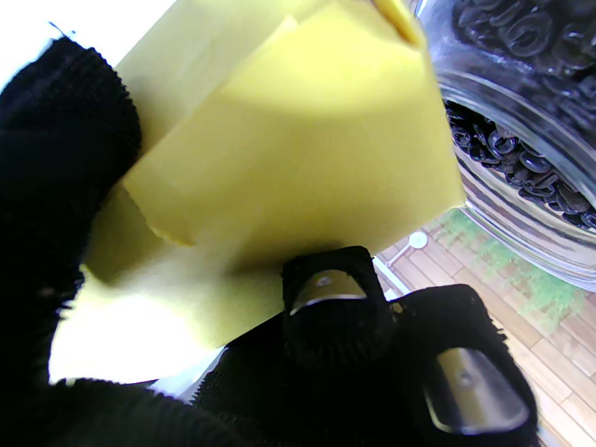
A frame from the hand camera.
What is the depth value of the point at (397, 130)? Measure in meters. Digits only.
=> 0.074
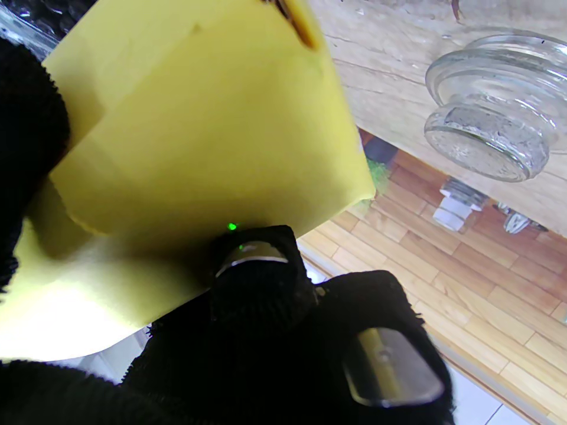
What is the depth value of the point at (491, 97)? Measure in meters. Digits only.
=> 0.186
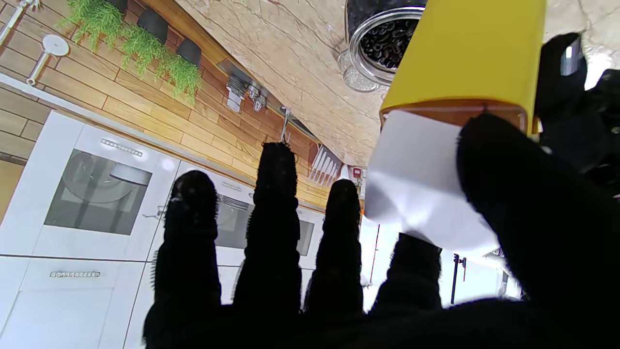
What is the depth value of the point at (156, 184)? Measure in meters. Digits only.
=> 0.521
